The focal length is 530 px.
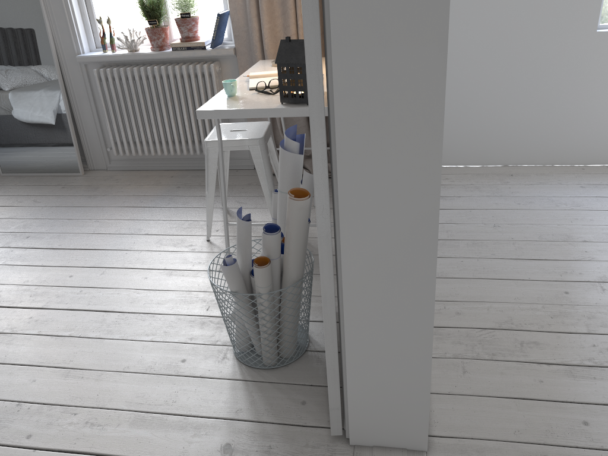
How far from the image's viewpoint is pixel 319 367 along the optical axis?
6.13 ft

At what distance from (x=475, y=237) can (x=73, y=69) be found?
2831 millimetres

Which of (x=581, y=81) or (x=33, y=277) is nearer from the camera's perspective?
(x=33, y=277)

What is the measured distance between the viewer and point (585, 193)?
296cm

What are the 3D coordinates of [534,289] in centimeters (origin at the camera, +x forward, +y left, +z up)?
(219, -96, -26)

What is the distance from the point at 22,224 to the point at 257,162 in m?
1.57

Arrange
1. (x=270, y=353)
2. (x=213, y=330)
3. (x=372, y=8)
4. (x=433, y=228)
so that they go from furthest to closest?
(x=213, y=330) → (x=270, y=353) → (x=433, y=228) → (x=372, y=8)

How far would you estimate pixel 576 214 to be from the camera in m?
2.74

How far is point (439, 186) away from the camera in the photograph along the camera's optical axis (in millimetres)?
1146

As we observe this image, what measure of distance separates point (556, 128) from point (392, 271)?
8.22 ft

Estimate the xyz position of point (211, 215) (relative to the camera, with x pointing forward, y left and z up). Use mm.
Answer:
(2720, 477, 56)

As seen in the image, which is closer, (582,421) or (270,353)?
(582,421)

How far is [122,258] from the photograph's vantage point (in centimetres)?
267

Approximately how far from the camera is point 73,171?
3.82 m

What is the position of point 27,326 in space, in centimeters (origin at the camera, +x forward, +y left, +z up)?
(221, 116, -42)

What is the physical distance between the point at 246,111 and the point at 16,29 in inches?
91.7

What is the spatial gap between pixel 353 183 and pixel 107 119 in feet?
9.45

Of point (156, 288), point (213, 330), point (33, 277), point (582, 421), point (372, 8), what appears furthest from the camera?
point (33, 277)

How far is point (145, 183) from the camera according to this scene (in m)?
3.58

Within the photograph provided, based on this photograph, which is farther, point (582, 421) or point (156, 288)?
point (156, 288)

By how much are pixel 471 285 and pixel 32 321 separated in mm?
1873

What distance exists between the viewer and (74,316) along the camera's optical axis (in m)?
2.25

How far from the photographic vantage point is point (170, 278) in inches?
97.2
